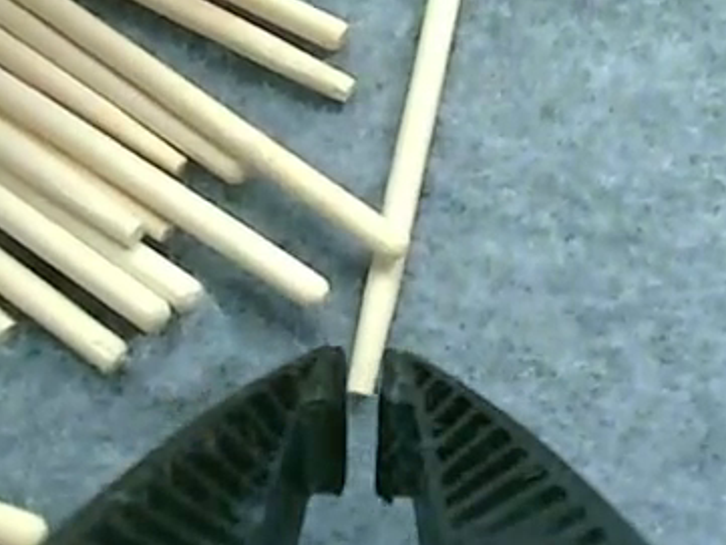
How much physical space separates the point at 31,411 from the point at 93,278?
0.02 metres

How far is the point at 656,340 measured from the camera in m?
0.15

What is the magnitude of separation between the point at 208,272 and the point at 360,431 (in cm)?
3.6

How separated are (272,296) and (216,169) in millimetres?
23

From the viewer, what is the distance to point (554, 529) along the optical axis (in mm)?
94

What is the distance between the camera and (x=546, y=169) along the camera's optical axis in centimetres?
15.4

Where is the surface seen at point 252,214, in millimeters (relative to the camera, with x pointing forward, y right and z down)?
(154, -19, -10)

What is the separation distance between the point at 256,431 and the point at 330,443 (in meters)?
0.01

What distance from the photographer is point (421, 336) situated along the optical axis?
15.0 cm

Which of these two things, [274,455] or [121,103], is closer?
[274,455]

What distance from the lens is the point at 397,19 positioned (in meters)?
0.16

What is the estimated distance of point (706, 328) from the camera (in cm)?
14.8

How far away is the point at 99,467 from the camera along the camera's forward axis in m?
0.15

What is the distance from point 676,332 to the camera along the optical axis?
148mm

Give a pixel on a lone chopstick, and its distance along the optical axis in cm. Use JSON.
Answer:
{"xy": [439, 61], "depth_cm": 15.5}

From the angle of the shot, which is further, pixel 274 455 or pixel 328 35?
pixel 328 35

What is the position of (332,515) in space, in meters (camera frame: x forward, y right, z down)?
(0.145, -0.005, 0.038)
